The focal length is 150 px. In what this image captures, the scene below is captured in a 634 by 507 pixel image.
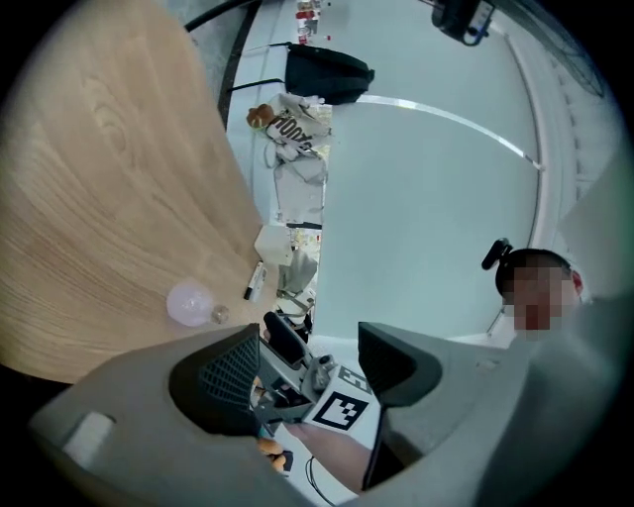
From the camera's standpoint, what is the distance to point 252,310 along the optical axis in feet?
1.64

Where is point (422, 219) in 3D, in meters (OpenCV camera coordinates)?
(0.679, -0.202, 0.817)

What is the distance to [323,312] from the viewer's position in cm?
109.0

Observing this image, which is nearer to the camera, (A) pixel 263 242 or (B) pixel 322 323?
(A) pixel 263 242

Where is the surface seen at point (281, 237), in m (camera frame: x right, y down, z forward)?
(-0.110, -0.047, 0.491)

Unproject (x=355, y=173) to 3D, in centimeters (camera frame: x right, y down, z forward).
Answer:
(24.0, -46.2, 81.7)

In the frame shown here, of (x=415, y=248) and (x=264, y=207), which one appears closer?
(x=264, y=207)

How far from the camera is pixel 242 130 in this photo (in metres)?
0.61

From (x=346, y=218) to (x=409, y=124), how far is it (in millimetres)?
746

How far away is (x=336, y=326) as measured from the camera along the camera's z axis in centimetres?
111.2

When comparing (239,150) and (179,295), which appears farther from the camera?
(239,150)

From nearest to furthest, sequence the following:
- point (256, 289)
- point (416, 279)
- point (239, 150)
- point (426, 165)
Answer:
point (256, 289) < point (239, 150) < point (426, 165) < point (416, 279)

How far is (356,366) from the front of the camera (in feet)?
3.19

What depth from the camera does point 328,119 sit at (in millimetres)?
752

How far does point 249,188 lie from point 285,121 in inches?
14.59

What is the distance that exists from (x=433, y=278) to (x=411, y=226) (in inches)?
17.12

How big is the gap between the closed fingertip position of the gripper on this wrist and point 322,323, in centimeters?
113.8

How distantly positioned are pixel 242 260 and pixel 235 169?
0.26 metres

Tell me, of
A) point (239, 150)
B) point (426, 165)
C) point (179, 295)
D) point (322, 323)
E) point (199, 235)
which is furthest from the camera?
point (322, 323)

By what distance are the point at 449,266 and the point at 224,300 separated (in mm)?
1307

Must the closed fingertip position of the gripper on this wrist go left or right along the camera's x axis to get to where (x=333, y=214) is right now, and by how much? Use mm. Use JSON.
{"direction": "right", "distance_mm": 105}

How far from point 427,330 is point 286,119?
5.750 feet

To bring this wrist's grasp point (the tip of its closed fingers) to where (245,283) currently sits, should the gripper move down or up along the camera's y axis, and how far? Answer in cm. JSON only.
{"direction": "down", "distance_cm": 5.0}

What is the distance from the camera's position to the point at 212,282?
30.4cm

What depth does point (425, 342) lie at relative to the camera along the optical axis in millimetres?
55

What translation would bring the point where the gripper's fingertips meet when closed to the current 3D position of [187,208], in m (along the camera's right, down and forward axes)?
(-0.238, -0.131, 0.108)

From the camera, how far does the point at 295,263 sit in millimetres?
885
